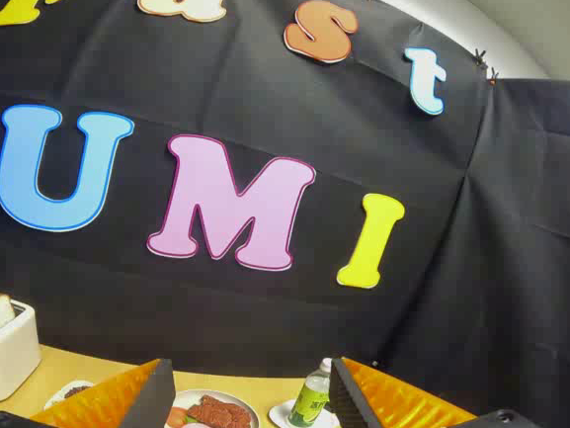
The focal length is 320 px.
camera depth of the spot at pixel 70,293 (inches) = 23
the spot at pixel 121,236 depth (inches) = 24
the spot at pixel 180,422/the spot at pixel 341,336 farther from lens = spot at pixel 341,336
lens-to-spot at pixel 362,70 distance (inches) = 28
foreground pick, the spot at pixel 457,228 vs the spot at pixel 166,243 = spot at pixel 166,243
